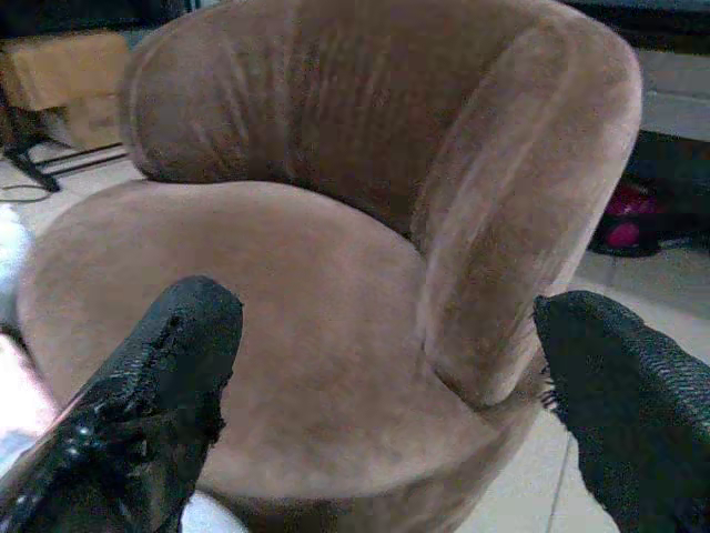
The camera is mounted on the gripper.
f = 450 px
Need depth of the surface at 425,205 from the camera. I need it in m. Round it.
It's 0.65 meters away.
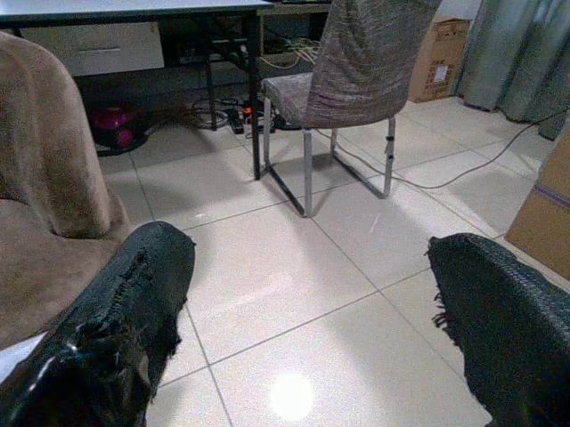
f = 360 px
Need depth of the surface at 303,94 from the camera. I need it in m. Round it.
It's 1.27 meters away.
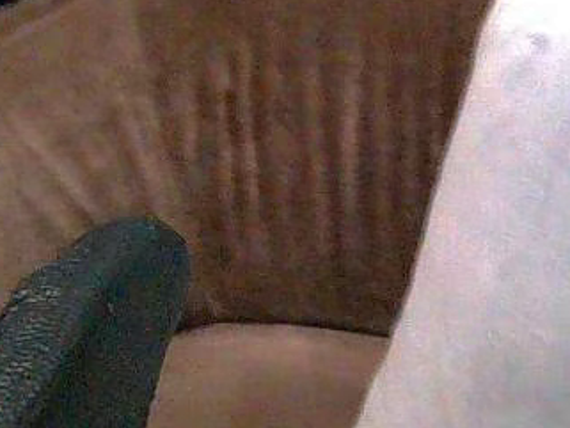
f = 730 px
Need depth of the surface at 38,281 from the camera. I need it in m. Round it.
It's 0.08 meters away.
